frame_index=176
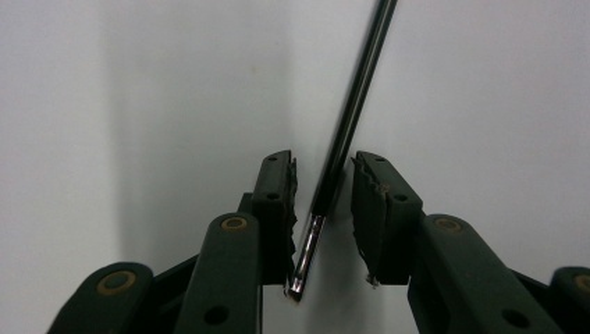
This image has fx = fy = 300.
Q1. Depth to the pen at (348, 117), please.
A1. 105 mm

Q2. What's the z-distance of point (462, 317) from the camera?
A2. 48 mm

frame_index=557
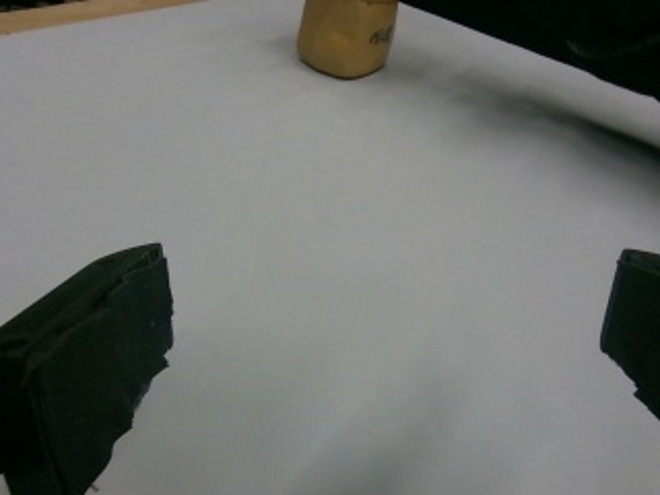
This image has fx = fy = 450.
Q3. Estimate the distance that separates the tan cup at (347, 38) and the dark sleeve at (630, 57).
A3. 210 mm

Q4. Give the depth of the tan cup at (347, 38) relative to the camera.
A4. 343 mm

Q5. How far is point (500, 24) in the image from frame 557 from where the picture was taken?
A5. 538 mm

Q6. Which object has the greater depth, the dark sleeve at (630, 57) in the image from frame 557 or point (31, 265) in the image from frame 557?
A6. the dark sleeve at (630, 57) in the image from frame 557

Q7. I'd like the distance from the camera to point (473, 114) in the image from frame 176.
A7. 104 mm

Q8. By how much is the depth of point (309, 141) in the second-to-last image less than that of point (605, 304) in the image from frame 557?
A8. 111 mm

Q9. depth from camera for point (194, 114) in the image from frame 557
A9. 293 mm

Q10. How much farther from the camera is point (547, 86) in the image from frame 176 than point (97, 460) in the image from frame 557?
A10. 34 mm

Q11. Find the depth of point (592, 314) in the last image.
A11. 215 mm

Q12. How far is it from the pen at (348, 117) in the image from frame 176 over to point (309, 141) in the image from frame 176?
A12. 16 mm

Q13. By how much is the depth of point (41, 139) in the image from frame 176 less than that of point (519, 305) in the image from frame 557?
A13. 92 mm

